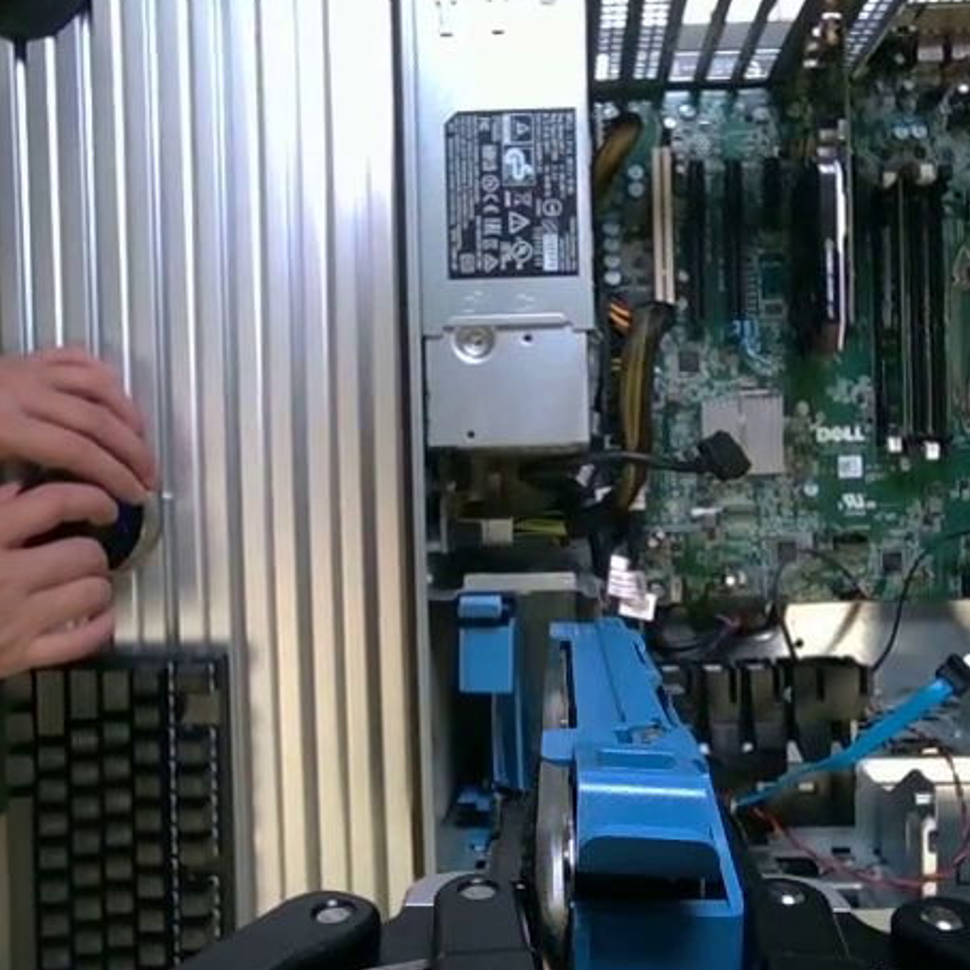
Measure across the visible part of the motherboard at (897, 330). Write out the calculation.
Physical size ≈ 28.5 cm
Edge pixels: (892, 69), (903, 584)
Apparent size = √((903 - 892)² + (584 - 69)²) = 515 px
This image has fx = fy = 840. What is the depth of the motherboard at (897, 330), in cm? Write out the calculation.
Distance from the camera = focal length · physical size / apparent size = 840 · 28.5 / 515 = 46.5 cm
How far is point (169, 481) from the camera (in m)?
0.51
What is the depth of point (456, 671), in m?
0.38
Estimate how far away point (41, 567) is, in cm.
41.8
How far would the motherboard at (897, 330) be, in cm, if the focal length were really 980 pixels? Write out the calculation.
Distance from the camera = focal length · physical size / apparent size = 980 · 28.5 / 515 = 54.2 cm
